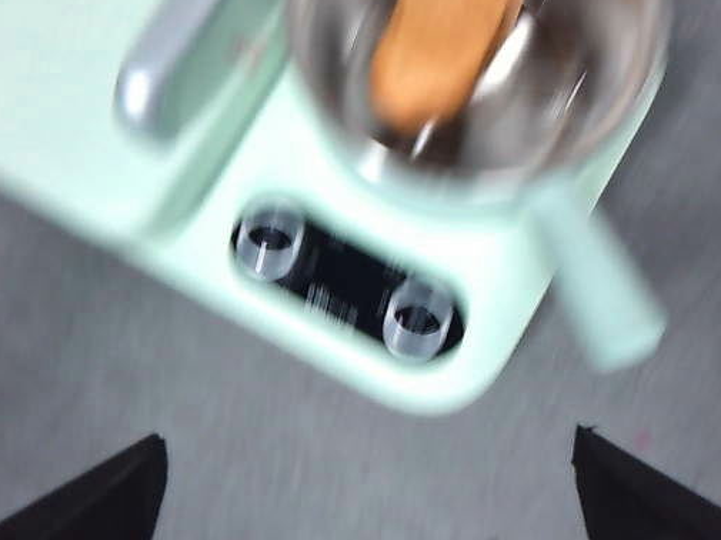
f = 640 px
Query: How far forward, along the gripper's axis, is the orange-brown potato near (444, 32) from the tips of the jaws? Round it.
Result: Still 7 inches.
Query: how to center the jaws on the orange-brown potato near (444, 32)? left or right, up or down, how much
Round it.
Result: Go 1 inch to the right and 3 inches up.
